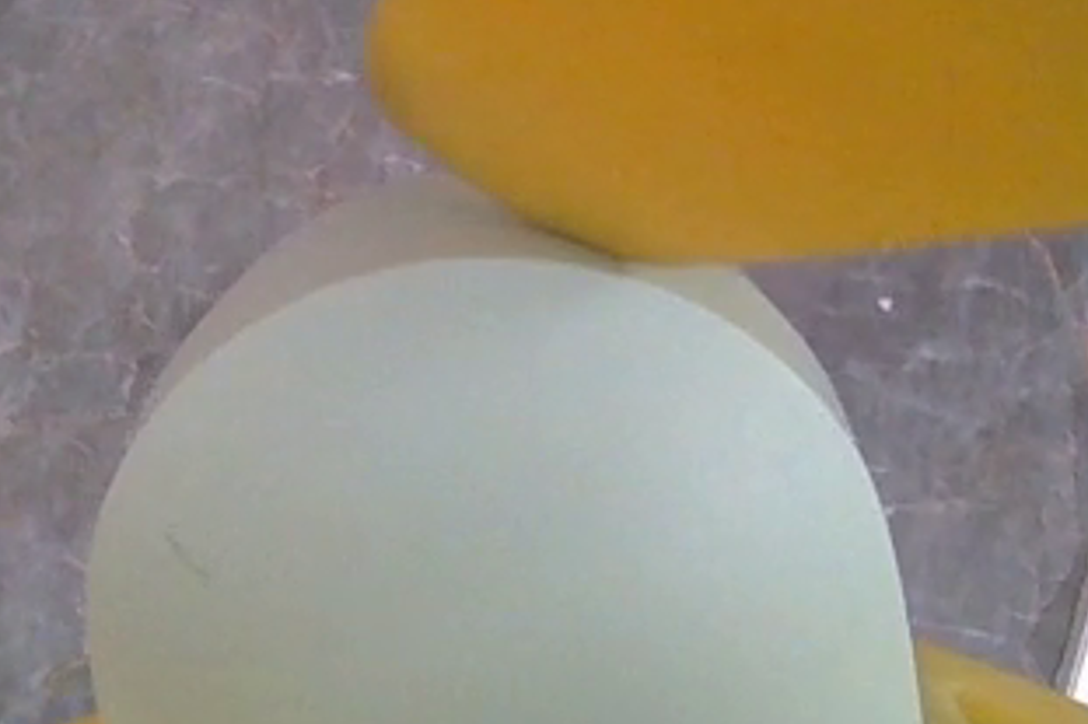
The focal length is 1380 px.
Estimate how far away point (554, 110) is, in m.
0.06
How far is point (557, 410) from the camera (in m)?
0.06
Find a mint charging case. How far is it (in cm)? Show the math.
Position in the image: (509, 673)
Edge pixels: (89, 617), (904, 617)
Apparent span = 904 - 89 = 815 px
Actual span ≈ 3.9 cm
Depth = focal length * actual span / apparent span = 1380 * 3.9 / 815 = 6.6 cm
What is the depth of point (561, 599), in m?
0.06
